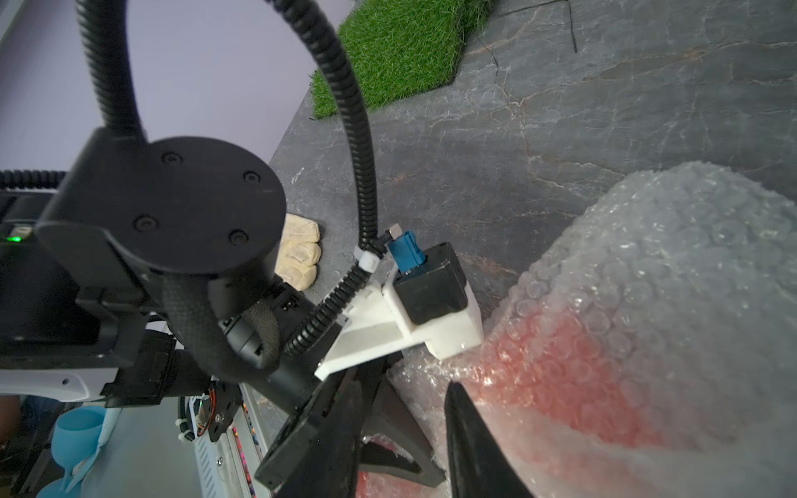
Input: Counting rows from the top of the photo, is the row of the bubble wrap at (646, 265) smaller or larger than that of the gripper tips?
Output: smaller
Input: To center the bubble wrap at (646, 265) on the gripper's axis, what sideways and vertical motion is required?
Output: 10.1 centimetres to the right; 2.8 centimetres up
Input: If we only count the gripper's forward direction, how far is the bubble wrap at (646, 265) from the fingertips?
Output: 3.8 centimetres
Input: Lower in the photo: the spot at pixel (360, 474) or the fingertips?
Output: the spot at pixel (360, 474)
